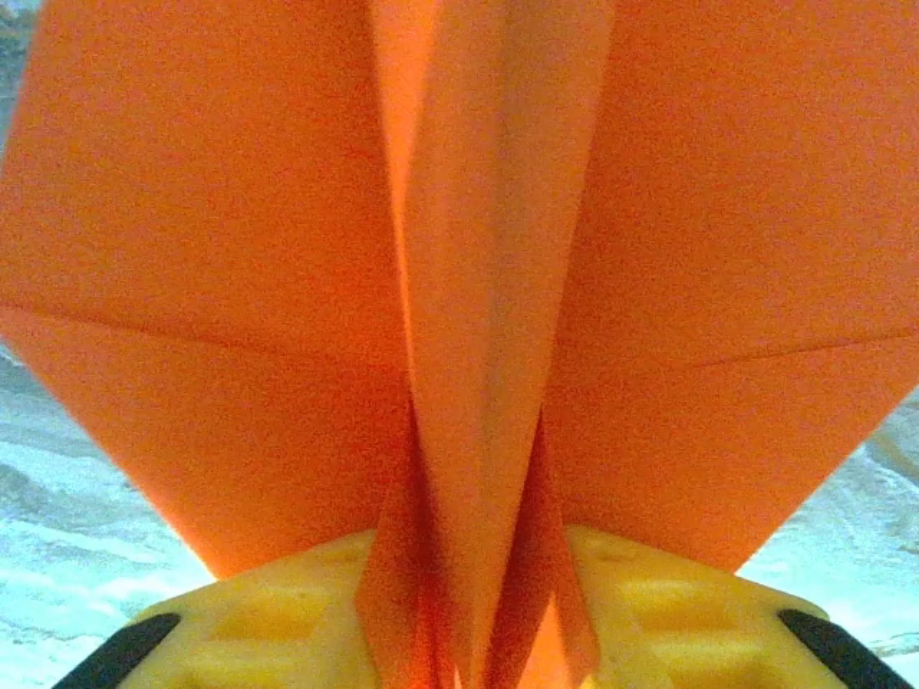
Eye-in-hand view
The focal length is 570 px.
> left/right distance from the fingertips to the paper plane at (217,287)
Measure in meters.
0.039 m left.
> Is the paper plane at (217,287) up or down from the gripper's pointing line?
Up.
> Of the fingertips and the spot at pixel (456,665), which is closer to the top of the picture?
The fingertips.
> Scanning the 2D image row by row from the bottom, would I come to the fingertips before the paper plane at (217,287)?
Yes.
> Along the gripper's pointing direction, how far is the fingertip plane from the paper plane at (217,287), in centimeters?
1.0 cm.
